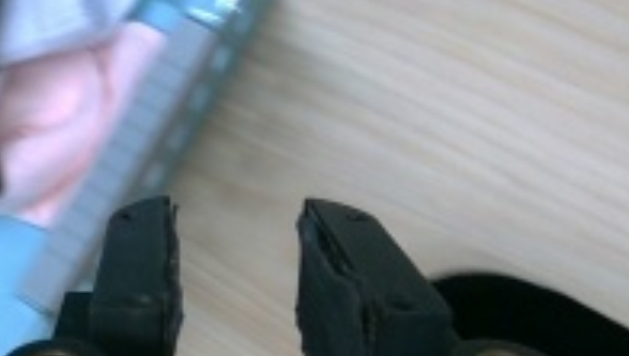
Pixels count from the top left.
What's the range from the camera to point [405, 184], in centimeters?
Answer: 24
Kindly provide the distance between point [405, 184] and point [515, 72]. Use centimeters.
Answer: 5
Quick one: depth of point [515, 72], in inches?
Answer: 10
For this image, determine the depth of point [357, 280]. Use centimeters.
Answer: 8
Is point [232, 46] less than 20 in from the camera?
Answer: Yes.
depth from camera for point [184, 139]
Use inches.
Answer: 9
